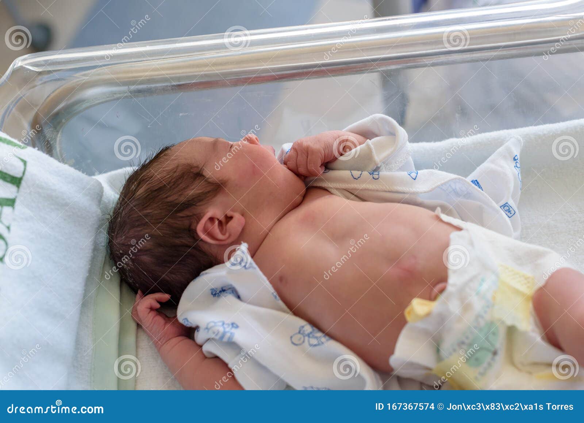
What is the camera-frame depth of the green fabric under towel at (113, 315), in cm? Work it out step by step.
Edge pixels: (106, 256), (106, 389)
True size across the line of sight ≈ 8.8 cm
Apparent size = 389 − 256 = 133 px
Focal length ≈ 1000 px
Distance = focal length × true size ÷ apparent size = 1000 × 8.8 ÷ 133 = 66.2 cm
